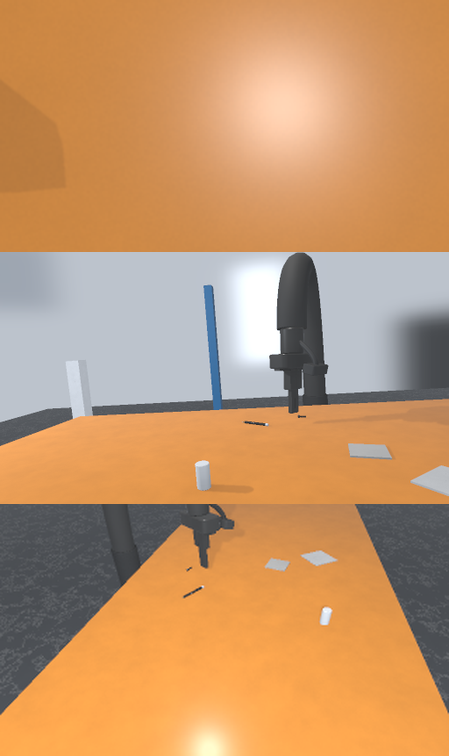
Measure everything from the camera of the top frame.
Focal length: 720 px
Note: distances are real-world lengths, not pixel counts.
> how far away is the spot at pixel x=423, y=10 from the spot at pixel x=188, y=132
5 cm
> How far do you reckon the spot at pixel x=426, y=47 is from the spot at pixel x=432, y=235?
4 cm
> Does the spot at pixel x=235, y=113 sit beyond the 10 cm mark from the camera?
yes
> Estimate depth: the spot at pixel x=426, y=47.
13 cm
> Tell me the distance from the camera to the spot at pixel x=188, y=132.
14 cm
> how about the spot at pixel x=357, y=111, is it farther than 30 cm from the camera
no
